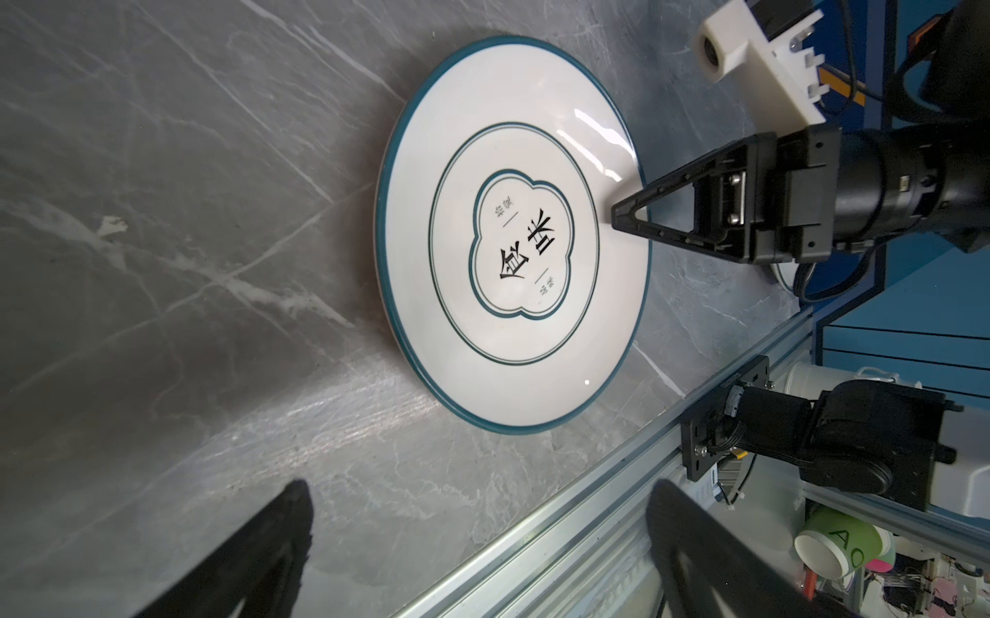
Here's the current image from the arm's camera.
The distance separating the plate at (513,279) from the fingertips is 13 cm.
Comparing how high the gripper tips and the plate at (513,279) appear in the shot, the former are lower.
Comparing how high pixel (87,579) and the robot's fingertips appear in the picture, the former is lower.
